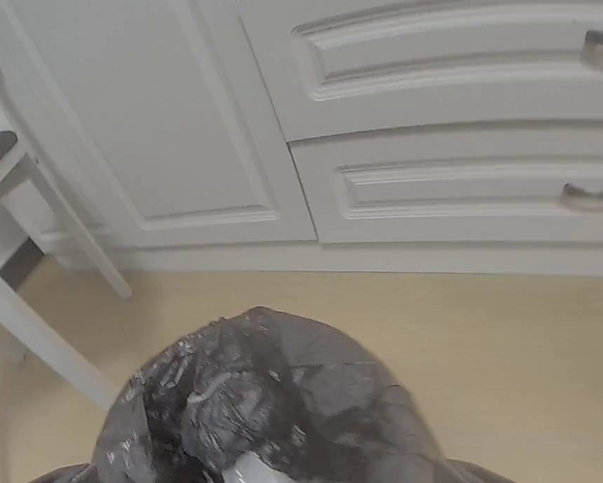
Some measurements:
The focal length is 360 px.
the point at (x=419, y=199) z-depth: 0.488 m
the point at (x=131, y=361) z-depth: 0.602 m
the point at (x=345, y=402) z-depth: 0.219 m
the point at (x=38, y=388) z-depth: 0.596 m
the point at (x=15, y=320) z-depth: 0.292 m
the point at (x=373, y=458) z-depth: 0.189 m
